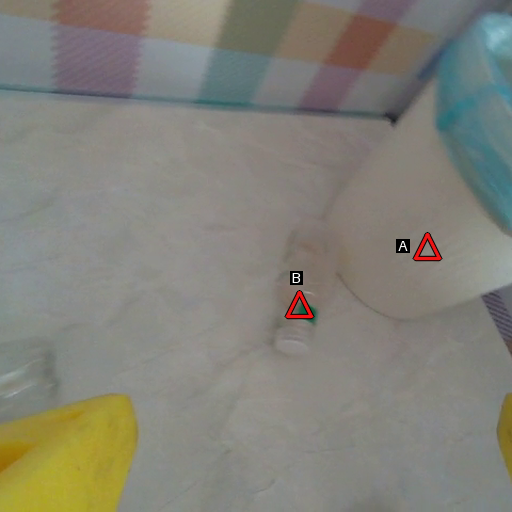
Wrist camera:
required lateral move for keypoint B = left
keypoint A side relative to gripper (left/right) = right
